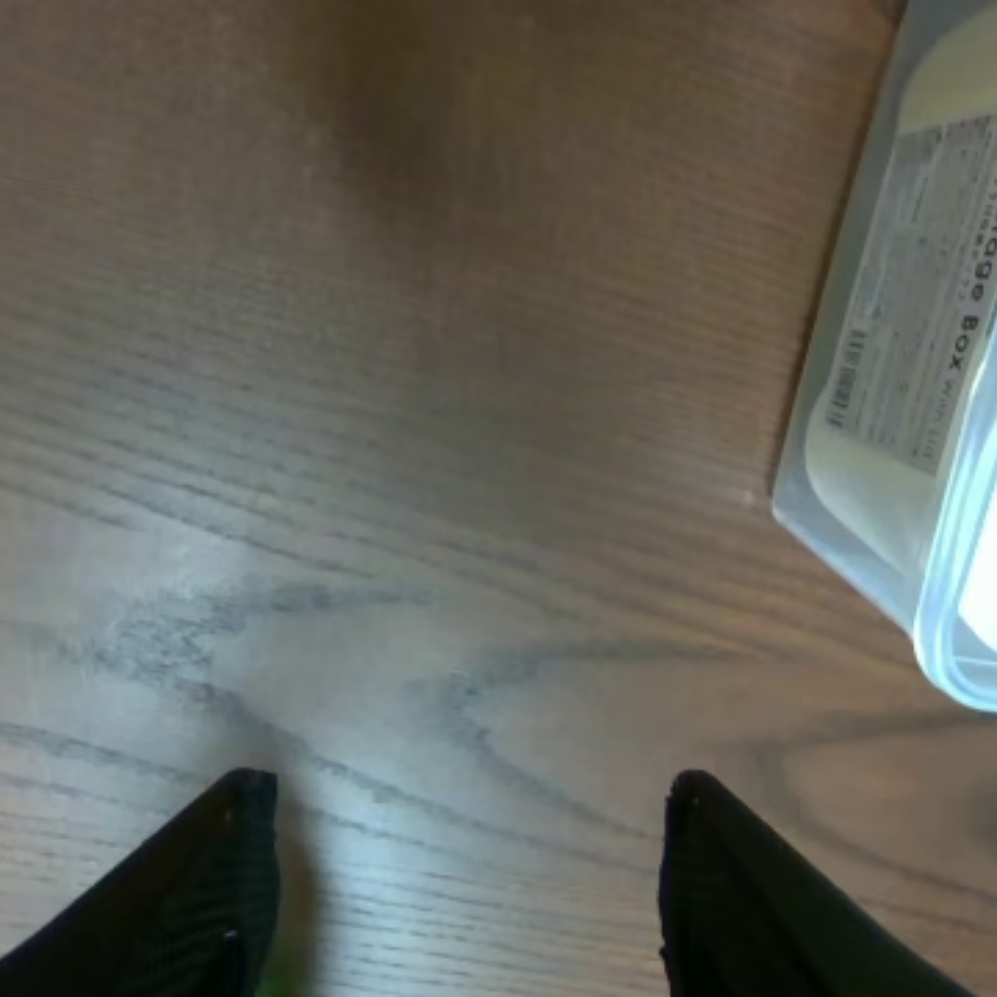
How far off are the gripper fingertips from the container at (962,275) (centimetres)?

roughly 17.0 cm

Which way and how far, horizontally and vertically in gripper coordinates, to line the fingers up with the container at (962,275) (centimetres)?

right: 11.0 cm, then up: 3.3 cm

